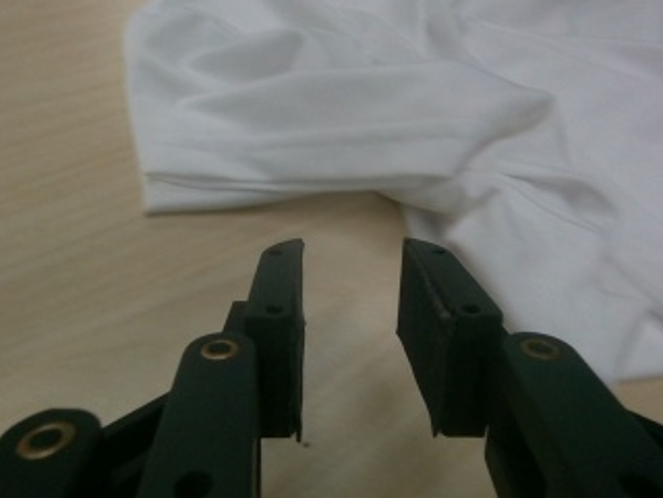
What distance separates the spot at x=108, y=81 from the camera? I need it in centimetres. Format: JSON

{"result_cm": 17.0}

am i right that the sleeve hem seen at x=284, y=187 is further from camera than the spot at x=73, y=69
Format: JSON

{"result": false}

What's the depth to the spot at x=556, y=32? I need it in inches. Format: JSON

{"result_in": 8.6}

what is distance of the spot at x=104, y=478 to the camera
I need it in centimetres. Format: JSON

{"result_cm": 5.8}

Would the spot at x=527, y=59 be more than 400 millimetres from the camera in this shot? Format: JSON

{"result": false}

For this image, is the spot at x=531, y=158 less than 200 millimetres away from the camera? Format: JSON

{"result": true}

